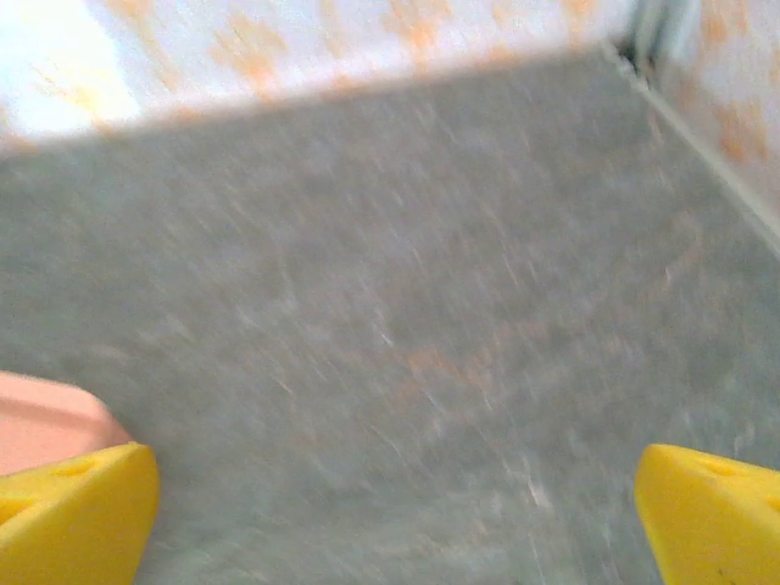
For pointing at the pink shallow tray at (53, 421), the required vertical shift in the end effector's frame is down.
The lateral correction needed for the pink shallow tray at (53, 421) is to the left.
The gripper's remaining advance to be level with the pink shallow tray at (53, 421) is 4.4 in.
